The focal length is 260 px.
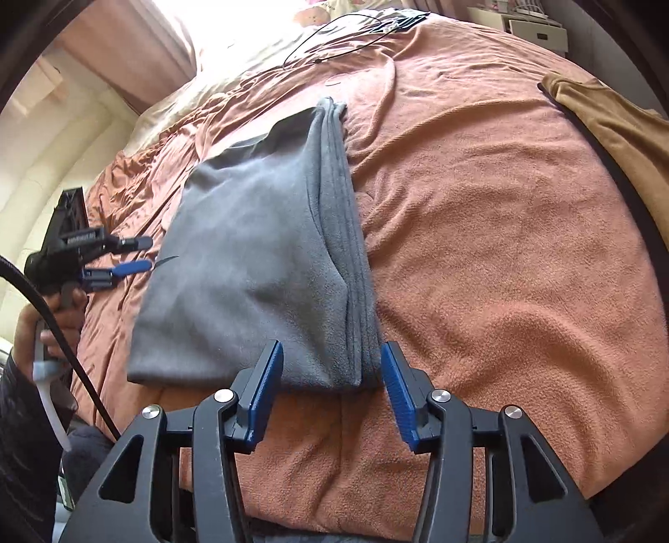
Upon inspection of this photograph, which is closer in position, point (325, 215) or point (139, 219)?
point (325, 215)

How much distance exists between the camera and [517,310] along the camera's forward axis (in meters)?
0.131

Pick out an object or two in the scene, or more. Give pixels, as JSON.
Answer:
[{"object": "black cable", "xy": [334, 37]}, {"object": "tan garment", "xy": [618, 125]}]

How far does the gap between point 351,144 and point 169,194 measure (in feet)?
1.326

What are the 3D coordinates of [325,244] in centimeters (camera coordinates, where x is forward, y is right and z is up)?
(18.2, -0.5, 2.7)

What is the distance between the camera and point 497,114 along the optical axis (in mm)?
196

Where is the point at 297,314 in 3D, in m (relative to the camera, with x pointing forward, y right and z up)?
(0.173, -0.023, -0.020)

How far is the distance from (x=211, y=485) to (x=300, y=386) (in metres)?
0.109

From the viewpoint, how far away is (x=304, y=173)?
22.0 cm

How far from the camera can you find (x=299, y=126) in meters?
0.271

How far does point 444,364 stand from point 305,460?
0.107 metres

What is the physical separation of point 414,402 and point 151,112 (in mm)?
1610

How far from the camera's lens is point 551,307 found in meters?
0.122

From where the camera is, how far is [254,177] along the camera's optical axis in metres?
0.258

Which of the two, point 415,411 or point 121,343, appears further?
point 121,343

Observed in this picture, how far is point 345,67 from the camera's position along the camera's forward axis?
0.394 meters

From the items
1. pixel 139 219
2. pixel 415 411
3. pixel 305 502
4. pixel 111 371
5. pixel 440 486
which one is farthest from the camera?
pixel 139 219

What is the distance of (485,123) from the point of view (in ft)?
0.652
